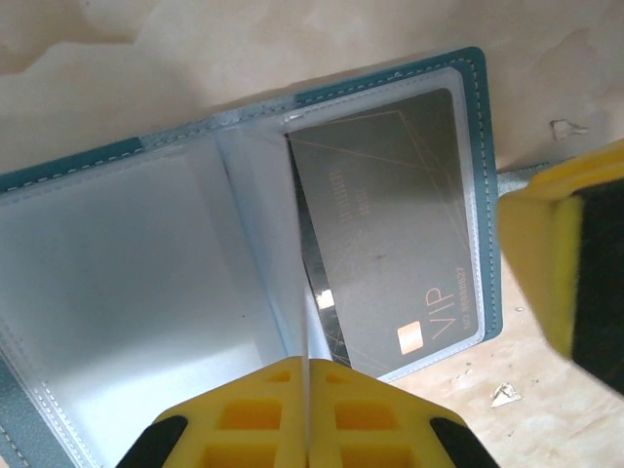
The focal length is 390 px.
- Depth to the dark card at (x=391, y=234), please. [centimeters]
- Measured from the camera, the dark card at (x=391, y=234) is 12.5 cm away.
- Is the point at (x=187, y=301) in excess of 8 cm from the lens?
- yes
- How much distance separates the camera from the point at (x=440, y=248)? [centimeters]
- The distance between the lens and the point at (x=440, y=248) is 13.2 cm.
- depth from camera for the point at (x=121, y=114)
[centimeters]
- The image puts the point at (x=121, y=114) at a depth of 9.7 cm.
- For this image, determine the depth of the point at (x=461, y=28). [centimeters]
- The point at (x=461, y=28) lies at roughly 11.0 cm from the camera.
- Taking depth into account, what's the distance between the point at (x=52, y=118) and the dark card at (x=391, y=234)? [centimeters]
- Measured in 3D, the distance from the point at (x=52, y=118) to the dark card at (x=391, y=234) is 10.0 cm.
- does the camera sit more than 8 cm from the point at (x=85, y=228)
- yes
